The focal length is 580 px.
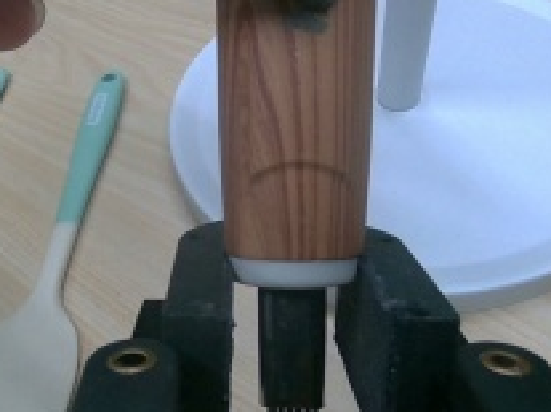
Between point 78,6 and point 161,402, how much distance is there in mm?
359

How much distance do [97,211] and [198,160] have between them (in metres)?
0.050

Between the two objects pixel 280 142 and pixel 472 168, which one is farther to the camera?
pixel 472 168

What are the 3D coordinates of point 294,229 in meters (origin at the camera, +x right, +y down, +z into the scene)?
(0.003, 0.004, 0.085)

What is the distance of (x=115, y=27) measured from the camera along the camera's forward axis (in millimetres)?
346

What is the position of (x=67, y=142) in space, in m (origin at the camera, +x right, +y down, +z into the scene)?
(-0.104, -0.032, 0.283)

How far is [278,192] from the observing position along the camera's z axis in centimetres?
8.4

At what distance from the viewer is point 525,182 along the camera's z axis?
0.747ft

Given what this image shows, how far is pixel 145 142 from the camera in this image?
0.278m

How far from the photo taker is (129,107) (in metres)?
0.297

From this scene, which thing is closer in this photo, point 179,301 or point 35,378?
point 179,301

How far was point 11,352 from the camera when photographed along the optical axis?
209 mm

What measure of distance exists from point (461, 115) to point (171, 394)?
0.220 metres

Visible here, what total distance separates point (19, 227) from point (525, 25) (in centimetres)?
25.5

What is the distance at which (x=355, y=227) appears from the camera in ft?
0.290

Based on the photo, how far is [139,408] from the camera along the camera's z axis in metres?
0.060

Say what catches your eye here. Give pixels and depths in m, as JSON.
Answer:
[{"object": "spatula", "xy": [51, 275], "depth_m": 0.227}]
